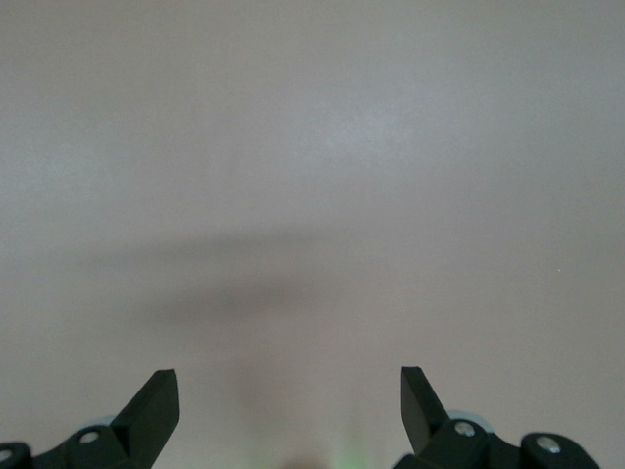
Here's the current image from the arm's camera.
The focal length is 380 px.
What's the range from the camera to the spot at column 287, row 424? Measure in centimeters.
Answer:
68.7 cm from the camera.
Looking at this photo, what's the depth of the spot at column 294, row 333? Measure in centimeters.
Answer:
That's 65.8 cm.
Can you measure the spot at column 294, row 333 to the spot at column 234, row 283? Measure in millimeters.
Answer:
I'd say 135 mm.
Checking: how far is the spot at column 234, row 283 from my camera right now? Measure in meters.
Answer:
Close to 0.645 m.
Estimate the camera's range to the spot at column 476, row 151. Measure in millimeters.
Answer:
Depth: 604 mm.
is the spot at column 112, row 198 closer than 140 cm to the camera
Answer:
yes
